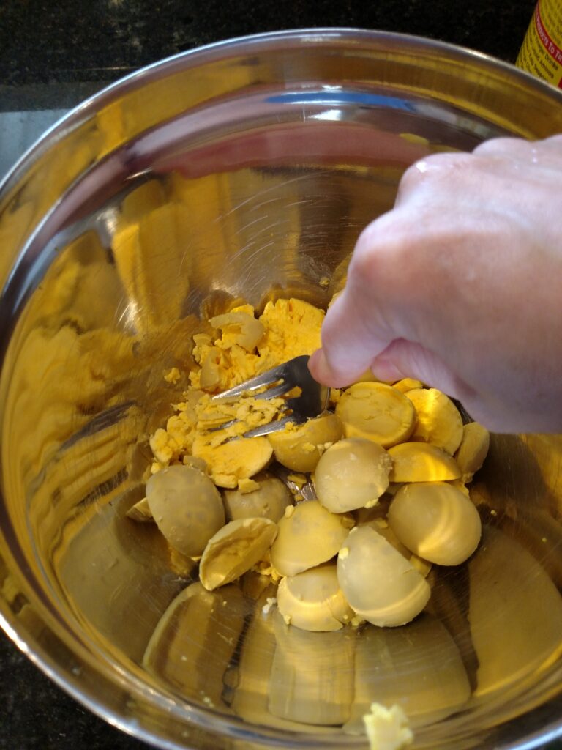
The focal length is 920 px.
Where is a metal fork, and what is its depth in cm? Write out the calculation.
Pixel: (281, 387)
Endpoints: (212, 399), (329, 388)
Size in the image = sqrt((329 - 212)**2 + (399 - 388)**2) = 118 px
Real size ~ 6.5 cm
Distance = focal length * real size / size in the image = 920 * 6.5 / 118 = 50.7 cm
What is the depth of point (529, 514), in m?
0.46
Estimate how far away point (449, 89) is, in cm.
43.2
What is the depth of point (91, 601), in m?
0.41
